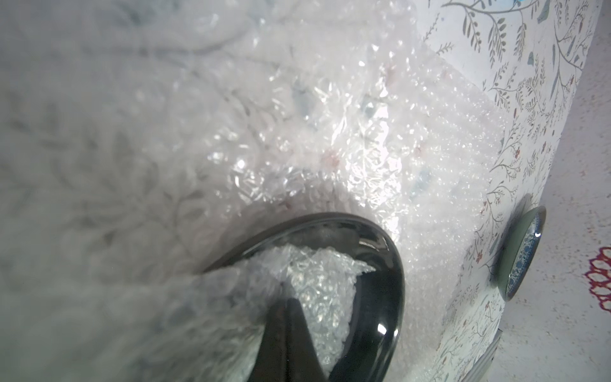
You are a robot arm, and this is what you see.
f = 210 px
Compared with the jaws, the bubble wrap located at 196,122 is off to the left.
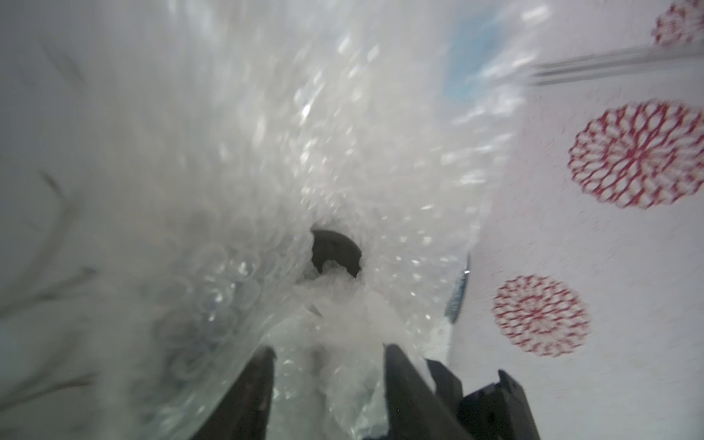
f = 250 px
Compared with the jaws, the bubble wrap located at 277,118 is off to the left.
